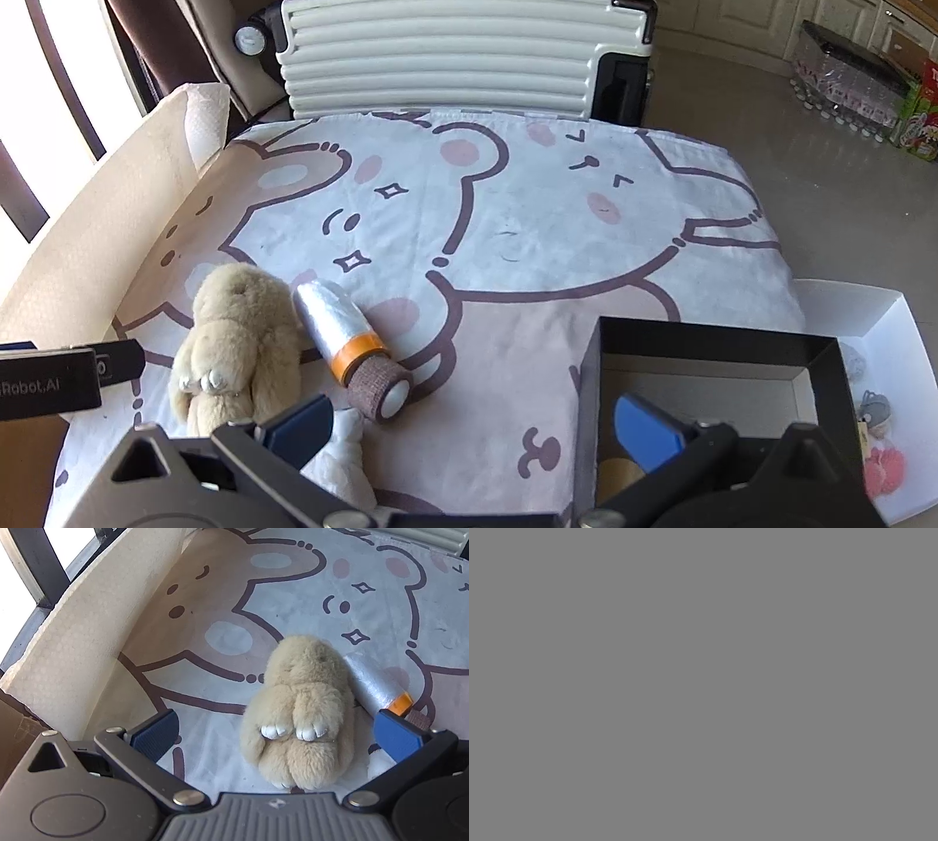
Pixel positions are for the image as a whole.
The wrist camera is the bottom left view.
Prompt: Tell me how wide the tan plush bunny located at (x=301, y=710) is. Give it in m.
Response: About 0.106 m across.

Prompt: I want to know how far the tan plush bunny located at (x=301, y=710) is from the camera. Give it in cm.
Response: Roughly 24.6 cm from the viewpoint.

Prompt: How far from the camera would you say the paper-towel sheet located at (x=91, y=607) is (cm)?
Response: 25.9 cm.

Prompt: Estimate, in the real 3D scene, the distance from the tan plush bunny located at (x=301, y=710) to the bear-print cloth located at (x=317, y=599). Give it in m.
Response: ~0.217 m

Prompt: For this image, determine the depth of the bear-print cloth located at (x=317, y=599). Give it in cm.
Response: The camera is 42.3 cm from the bear-print cloth located at (x=317, y=599).

